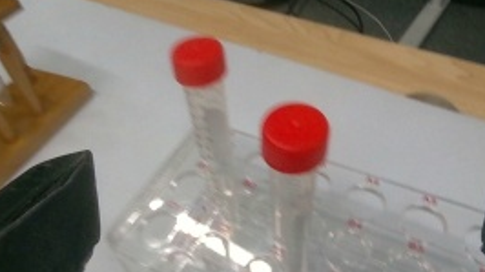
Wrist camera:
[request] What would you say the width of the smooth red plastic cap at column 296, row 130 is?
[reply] ~0.7 in
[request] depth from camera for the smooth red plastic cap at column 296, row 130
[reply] ~4.6 in
